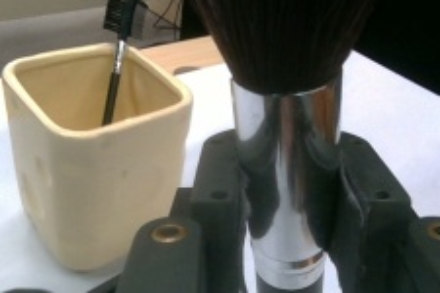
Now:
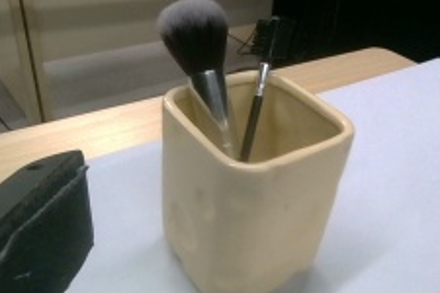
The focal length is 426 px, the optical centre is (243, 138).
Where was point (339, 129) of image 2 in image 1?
[179, 100]
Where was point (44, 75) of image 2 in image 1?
out of view
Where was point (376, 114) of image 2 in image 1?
hidden
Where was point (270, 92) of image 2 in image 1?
[128, 67]
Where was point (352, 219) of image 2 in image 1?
hidden
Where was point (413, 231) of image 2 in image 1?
hidden
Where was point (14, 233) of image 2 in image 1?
on the gripper
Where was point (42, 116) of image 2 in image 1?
out of view
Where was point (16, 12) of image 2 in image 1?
out of view
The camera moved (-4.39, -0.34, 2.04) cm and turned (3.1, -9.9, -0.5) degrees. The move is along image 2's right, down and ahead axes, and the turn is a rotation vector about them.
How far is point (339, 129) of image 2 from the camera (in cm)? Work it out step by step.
Match in image 1: (179, 100)
Lens distortion: small
Corrected for the turn = (179, 100) rotated by (-3.1, 9.9, 0.5) degrees = (253, 123)
Parallax in x = 253 - 339 = -86 px
Pixels from centre = 253 - 243 = 10 px
Depth = (focal length × move right - pixels from centre × move ahead) / parallax = (426 × (-4.39) - 10 × 2.04) / (-86) = (-1870.14 - 20.4) / (-86) = -1890.54 / (-86) = 22.0 cm
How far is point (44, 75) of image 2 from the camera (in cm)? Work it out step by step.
Match in image 1: out of view, so can't triangulate
Estimated depth ≈ 141.4 cm
